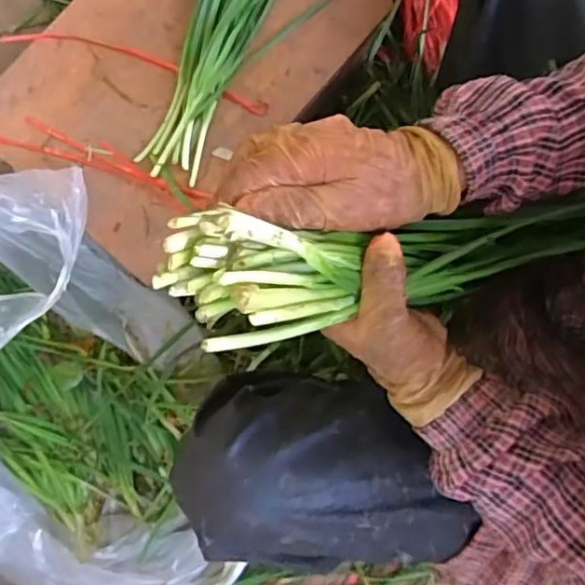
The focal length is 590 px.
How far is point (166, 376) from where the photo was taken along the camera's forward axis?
78.4 cm

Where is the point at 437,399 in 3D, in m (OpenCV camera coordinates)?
(0.094, 0.068, 0.402)

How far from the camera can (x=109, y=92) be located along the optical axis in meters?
0.69

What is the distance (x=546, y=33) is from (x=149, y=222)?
0.46 metres

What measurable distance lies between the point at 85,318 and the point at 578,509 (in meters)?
0.59

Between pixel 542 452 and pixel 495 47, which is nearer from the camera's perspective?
pixel 542 452

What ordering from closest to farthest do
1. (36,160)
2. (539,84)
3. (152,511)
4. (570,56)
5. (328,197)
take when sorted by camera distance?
(328,197) → (539,84) → (570,56) → (36,160) → (152,511)

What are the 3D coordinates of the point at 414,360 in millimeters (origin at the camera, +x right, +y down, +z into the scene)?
(78, 42, 392)

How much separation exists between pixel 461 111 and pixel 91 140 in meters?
0.47

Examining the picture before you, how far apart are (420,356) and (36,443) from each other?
67.1cm

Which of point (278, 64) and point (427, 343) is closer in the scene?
point (427, 343)

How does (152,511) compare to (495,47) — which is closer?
(495,47)

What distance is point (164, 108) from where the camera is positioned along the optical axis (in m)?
0.69

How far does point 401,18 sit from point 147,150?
0.45 m

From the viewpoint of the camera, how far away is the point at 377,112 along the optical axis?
0.78 metres

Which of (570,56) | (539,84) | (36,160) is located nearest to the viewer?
(539,84)

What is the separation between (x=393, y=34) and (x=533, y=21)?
0.36 m

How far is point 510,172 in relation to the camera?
0.37 m

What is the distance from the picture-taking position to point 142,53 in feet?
2.26

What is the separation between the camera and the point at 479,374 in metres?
0.42

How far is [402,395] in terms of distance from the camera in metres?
0.41

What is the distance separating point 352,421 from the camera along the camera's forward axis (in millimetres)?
470

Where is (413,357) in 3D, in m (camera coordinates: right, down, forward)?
(0.077, 0.040, 0.389)
